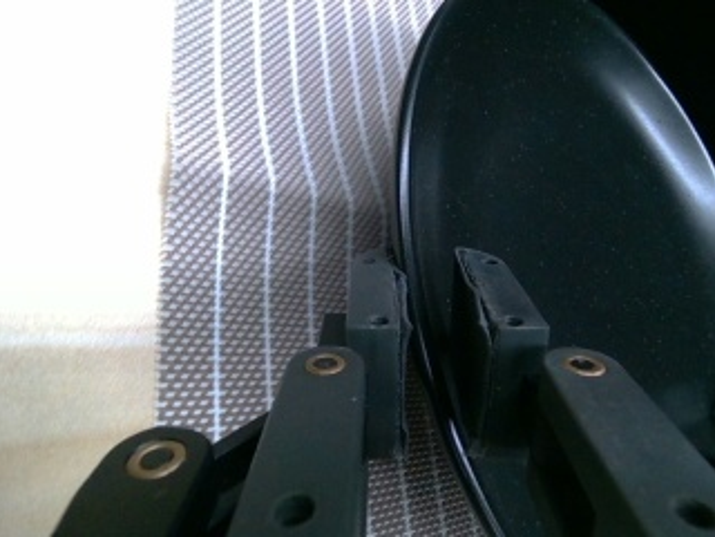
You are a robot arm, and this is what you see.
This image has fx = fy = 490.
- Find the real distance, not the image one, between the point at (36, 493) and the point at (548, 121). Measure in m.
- 0.200 m
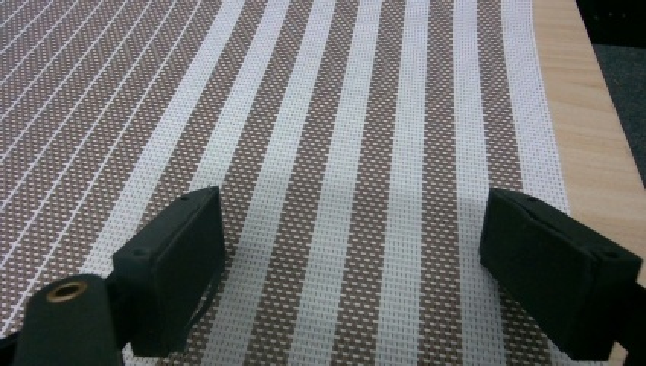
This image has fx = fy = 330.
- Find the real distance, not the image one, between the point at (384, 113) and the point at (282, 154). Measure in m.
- 0.044 m
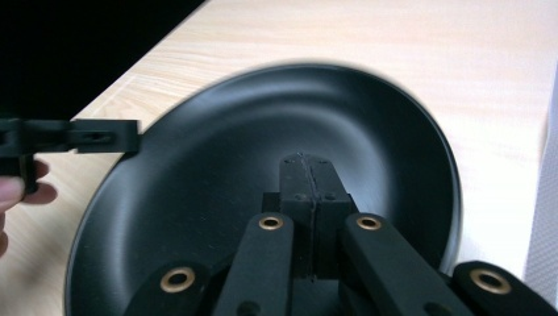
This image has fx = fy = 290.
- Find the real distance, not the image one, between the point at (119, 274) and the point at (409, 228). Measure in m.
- 0.167 m
